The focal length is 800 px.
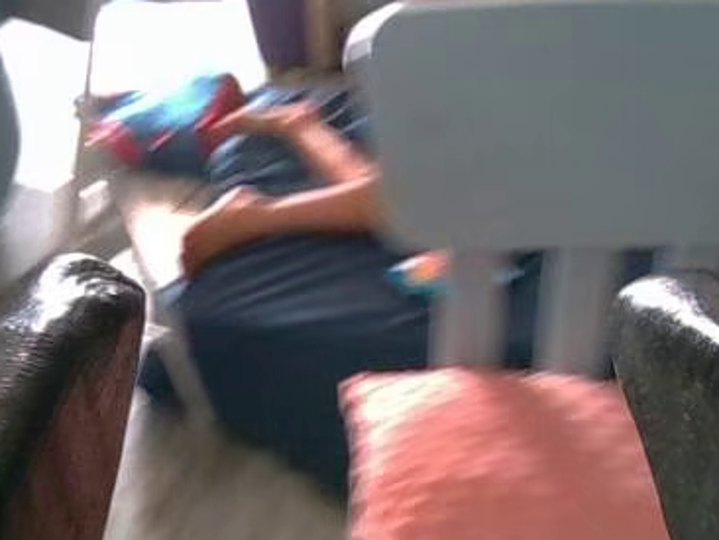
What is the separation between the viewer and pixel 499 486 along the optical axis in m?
0.538

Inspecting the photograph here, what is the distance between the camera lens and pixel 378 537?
1.722ft

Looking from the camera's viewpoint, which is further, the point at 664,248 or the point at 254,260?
the point at 254,260

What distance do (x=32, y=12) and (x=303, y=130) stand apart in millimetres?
518

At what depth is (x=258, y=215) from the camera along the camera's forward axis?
3.129 feet

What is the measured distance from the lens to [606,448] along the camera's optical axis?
0.565 metres

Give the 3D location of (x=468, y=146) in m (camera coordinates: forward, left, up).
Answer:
(0.574, -0.077, 0.088)

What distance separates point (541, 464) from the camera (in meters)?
0.551

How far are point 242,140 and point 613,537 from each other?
811 millimetres

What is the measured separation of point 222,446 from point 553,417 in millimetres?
544

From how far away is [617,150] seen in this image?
579 mm

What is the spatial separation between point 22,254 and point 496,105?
43.4 centimetres

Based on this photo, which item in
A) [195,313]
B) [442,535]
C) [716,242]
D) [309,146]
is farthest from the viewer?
[309,146]

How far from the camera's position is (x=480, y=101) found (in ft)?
1.839

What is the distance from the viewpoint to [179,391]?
1000mm

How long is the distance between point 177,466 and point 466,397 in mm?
515

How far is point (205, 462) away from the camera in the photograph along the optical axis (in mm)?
999

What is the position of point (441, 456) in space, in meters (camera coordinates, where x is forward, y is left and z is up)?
(0.557, -0.056, -0.129)

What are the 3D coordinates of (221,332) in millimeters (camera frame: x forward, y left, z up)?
(886, 154, -70)

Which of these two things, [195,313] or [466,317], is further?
[195,313]

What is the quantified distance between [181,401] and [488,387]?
53.0 cm

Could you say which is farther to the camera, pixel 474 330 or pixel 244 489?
pixel 244 489

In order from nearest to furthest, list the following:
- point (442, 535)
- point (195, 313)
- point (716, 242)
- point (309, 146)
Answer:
point (442, 535) < point (716, 242) < point (195, 313) < point (309, 146)
